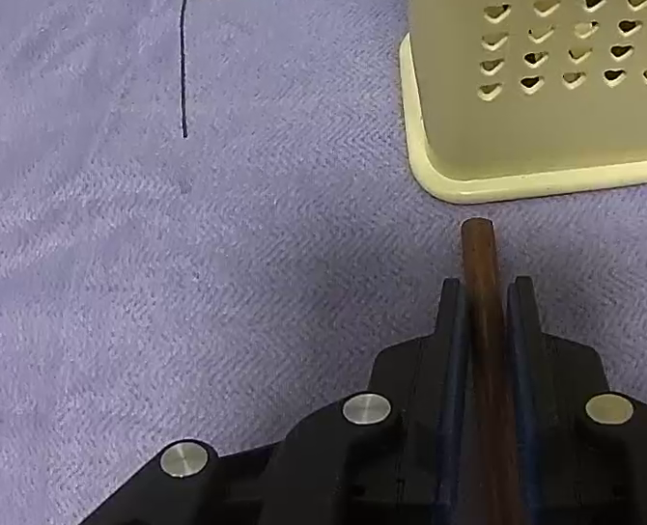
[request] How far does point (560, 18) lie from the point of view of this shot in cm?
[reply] Roughly 8.8 cm
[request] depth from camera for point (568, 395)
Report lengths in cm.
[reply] Roughly 8.0 cm
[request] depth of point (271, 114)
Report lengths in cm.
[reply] Roughly 16.1 cm
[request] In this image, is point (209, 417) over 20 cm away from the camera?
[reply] No
